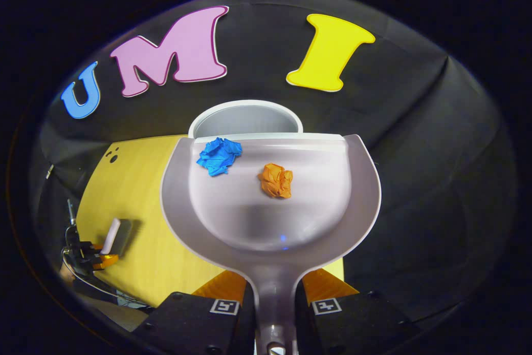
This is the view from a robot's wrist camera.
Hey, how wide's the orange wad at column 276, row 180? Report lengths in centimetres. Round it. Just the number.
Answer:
3
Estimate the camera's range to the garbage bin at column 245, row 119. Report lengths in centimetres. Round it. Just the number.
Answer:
38
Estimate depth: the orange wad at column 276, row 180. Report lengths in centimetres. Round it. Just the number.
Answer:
16
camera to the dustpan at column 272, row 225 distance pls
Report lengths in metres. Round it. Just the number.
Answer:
0.16
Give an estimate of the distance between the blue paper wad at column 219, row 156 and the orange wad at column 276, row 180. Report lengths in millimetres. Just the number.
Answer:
70
